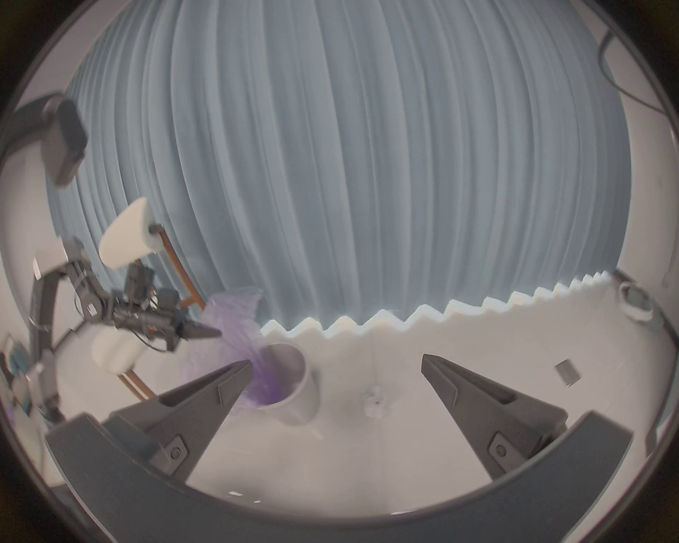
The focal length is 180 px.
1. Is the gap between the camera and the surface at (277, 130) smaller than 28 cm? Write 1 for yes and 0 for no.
0
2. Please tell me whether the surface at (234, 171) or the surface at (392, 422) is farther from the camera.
The surface at (234, 171)
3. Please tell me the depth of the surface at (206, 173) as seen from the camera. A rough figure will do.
Around 57 cm
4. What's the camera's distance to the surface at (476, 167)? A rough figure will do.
Around 48 cm
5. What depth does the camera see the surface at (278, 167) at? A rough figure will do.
Around 57 cm
